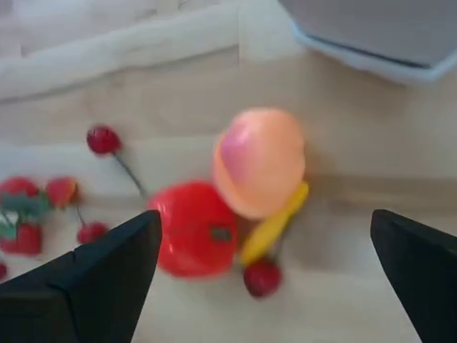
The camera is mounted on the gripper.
how far r the fingers from the red berry at pixel column 105, row 144
[a] 84 mm
[b] 176 mm
[b]

